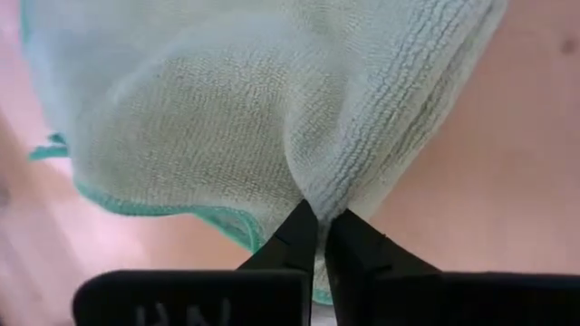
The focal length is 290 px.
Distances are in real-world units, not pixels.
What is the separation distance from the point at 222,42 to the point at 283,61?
0.095ft

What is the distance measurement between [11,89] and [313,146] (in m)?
0.236

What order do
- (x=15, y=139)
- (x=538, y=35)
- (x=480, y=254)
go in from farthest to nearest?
(x=15, y=139) → (x=480, y=254) → (x=538, y=35)

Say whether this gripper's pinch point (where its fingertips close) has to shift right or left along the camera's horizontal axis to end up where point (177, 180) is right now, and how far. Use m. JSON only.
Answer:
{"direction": "left", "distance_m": 0.064}

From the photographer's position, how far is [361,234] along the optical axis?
7.7 cm

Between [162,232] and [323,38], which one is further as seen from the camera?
[162,232]

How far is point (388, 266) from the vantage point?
61 mm

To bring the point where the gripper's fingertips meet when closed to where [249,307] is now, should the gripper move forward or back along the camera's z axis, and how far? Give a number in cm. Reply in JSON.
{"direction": "back", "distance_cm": 7.4}

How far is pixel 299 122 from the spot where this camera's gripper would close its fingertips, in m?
0.036

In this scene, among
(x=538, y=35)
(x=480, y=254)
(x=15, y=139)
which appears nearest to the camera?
(x=538, y=35)

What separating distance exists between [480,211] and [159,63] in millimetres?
148

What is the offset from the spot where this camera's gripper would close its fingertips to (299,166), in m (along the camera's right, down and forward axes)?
(-0.007, -0.019, 0.000)

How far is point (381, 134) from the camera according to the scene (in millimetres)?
100

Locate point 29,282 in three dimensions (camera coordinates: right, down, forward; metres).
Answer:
(-0.271, 0.121, 0.299)

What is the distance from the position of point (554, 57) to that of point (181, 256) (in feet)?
0.686

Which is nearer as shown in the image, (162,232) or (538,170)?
(538,170)

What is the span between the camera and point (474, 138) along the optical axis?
0.108m

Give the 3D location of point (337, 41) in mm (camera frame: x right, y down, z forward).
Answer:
(17, -46, 109)

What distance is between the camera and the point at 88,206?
0.216 m

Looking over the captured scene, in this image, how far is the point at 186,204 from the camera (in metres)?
0.138

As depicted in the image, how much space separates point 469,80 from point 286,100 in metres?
0.066

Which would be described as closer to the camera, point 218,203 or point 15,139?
point 218,203

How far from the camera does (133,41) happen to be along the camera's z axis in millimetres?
142

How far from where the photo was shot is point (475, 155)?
0.359 ft

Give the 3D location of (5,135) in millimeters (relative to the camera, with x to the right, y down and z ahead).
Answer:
(-227, -24, 230)

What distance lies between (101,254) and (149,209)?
12.9cm

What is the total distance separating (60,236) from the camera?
247 mm
